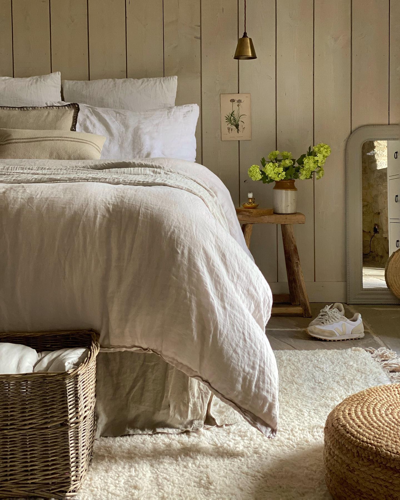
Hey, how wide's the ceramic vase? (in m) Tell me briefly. The width of the ceramic vase is 0.12 metres.
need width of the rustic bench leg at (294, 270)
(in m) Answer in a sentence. Measured across, the rustic bench leg at (294, 270) comes to 0.07 metres.
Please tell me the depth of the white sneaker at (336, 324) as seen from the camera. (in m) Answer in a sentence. The estimated depth of the white sneaker at (336, 324) from the camera is 3.53 metres.
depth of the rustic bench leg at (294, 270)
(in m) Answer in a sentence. Judging by eye, the rustic bench leg at (294, 270) is 3.94 metres from the camera.
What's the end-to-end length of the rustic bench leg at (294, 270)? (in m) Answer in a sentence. The estimate for the length of the rustic bench leg at (294, 270) is 0.48 metres.
